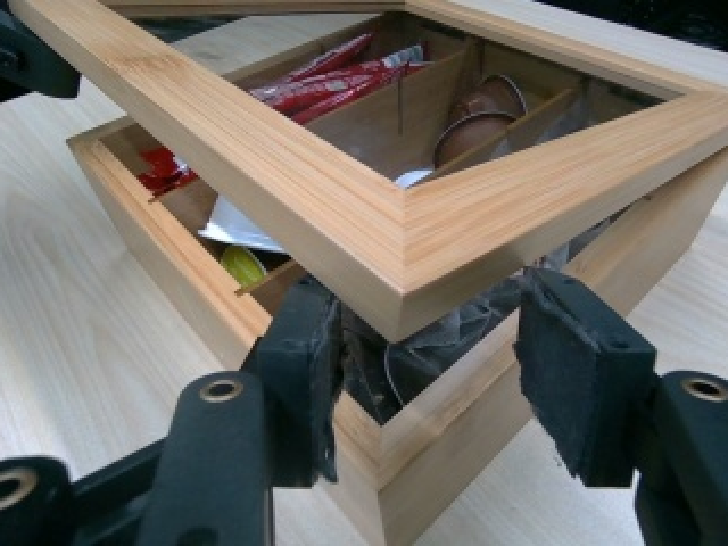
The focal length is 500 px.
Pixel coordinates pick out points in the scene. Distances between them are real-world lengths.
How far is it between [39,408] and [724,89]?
343 millimetres

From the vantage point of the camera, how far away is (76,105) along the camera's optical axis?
0.431m

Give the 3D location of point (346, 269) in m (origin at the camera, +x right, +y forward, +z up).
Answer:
(-0.003, 0.080, 0.001)

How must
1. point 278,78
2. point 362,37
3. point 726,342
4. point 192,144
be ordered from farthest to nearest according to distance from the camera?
point 362,37 → point 278,78 → point 726,342 → point 192,144

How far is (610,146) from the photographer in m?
0.149

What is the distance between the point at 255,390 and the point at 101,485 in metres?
0.021

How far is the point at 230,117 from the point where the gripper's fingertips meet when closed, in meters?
0.065

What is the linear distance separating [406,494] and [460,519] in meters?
0.060

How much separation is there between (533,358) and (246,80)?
224mm

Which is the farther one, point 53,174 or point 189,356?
point 53,174

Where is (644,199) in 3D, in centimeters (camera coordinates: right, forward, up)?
(10.8, 18.4, 2.8)

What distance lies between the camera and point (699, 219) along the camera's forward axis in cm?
23.8

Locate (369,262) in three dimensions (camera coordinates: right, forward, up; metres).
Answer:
(0.001, 0.077, 0.002)

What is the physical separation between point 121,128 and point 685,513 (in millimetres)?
269

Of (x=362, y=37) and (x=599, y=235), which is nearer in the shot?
(x=599, y=235)

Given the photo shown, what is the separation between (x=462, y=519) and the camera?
0.593 ft

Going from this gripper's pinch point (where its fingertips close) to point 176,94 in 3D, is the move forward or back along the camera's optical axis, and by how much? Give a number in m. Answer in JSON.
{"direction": "forward", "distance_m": 0.024}

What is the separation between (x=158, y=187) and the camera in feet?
0.737

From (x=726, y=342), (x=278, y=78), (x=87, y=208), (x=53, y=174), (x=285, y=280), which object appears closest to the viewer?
(x=285, y=280)

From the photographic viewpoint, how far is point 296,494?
19.2cm

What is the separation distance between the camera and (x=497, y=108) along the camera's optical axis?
274 millimetres

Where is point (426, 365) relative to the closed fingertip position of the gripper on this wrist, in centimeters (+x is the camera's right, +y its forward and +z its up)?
(0.9, 6.9, -2.7)

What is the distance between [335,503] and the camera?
0.618 feet

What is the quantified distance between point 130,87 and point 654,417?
145 mm

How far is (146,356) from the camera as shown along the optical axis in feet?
0.801

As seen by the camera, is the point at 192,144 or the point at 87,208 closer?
the point at 192,144

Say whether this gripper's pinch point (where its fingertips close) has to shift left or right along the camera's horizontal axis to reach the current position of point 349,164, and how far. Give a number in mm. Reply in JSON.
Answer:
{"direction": "left", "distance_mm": 17}
